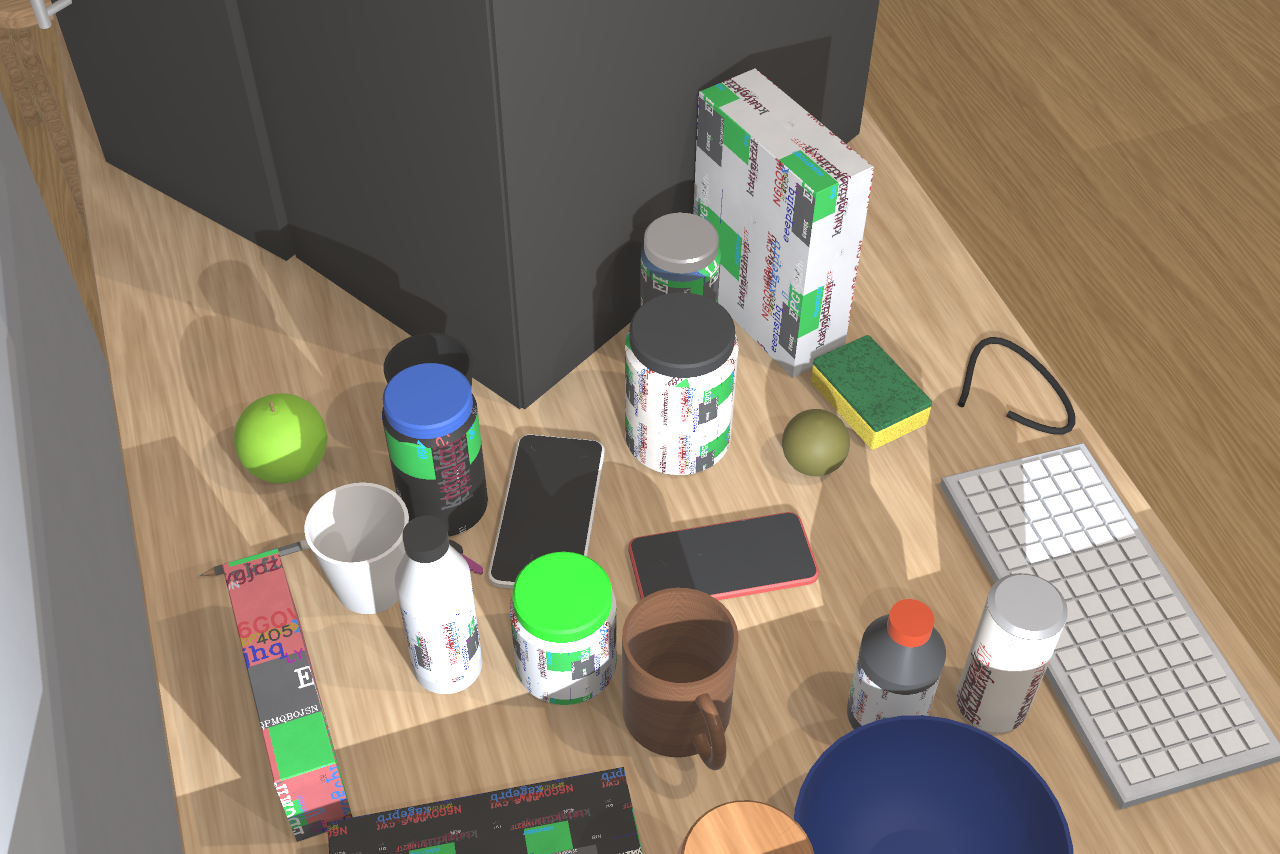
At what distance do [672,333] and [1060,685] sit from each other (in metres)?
0.391

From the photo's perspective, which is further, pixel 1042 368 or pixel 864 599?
pixel 1042 368

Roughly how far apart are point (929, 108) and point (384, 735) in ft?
6.574

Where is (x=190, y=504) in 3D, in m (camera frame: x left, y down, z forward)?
(0.366, 0.063, 1.201)

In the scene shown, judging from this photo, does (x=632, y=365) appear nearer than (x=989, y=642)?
No

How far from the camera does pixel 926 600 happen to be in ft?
3.760

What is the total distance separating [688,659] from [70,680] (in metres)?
0.629

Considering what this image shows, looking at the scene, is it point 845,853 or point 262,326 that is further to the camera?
point 262,326

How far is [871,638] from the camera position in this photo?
101.0 cm

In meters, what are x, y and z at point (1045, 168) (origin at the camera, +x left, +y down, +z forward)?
(-0.725, -0.462, 2.637)

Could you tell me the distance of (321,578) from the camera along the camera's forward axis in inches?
45.48

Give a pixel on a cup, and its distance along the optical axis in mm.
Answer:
(359,537), 1147 mm

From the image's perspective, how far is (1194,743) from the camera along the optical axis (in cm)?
104.9

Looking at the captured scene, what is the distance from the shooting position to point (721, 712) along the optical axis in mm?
1036

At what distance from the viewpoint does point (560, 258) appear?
46.84 inches

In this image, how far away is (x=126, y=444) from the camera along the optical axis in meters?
1.242

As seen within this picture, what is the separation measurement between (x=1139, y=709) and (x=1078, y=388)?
1.296 m

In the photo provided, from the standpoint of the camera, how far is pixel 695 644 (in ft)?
3.544

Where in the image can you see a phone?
[546,503]
